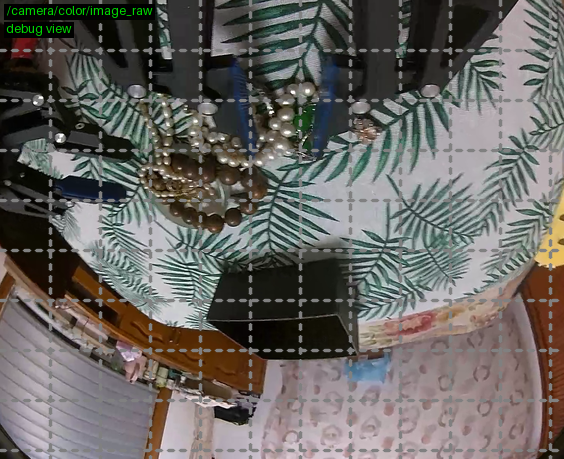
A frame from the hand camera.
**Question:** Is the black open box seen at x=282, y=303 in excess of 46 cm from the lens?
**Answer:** No

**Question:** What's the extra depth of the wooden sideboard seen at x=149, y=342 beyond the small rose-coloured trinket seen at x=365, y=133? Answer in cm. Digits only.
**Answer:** 100.3

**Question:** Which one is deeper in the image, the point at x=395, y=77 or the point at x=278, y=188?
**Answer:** point at x=278, y=188

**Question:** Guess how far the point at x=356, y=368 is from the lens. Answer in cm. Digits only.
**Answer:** 162.3

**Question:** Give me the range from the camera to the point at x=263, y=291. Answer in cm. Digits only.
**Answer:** 20.8

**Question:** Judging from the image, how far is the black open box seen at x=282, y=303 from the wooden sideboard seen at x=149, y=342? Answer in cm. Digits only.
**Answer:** 136.7

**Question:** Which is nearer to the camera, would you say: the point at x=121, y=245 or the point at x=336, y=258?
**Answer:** point at x=336, y=258

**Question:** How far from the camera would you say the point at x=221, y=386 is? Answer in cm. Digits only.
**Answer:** 152.1

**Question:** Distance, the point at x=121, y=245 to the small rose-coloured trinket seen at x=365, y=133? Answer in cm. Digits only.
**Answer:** 28.9

